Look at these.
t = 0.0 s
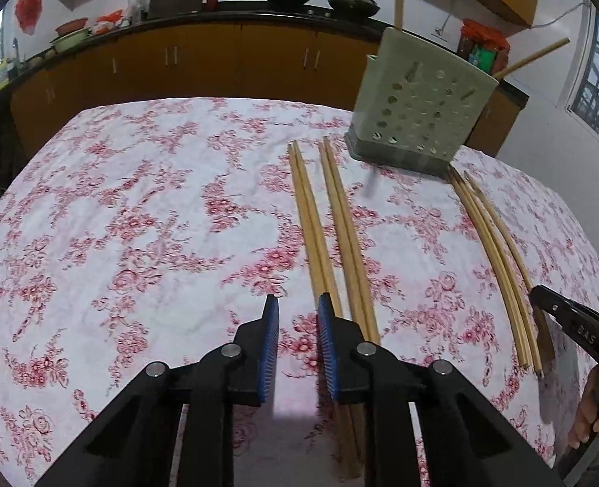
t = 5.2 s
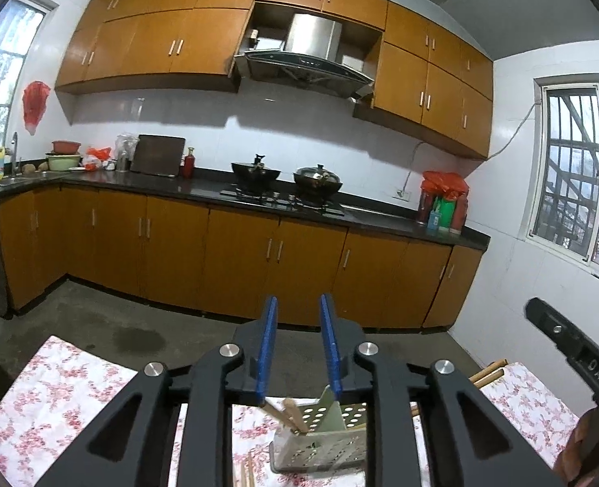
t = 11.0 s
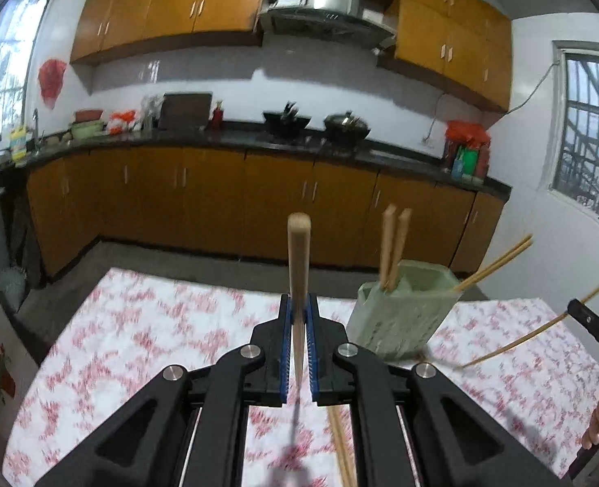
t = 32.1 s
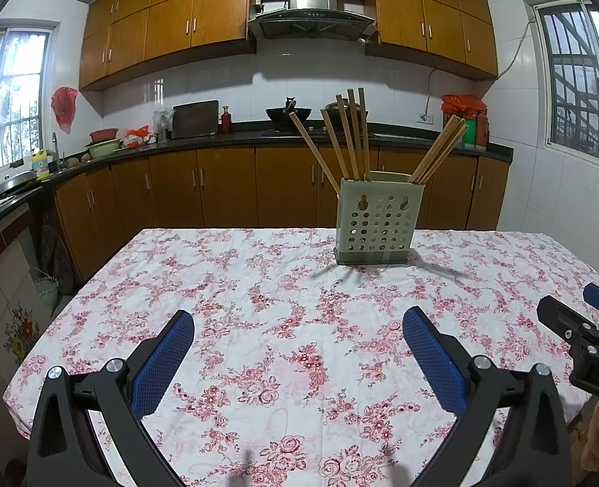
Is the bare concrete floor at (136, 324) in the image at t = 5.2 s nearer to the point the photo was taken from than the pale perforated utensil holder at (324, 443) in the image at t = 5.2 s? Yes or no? no
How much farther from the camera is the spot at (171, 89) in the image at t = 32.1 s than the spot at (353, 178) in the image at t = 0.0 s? 1450 mm
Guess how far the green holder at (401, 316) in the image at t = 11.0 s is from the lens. 286 mm
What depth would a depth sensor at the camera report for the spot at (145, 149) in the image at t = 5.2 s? 1544 mm
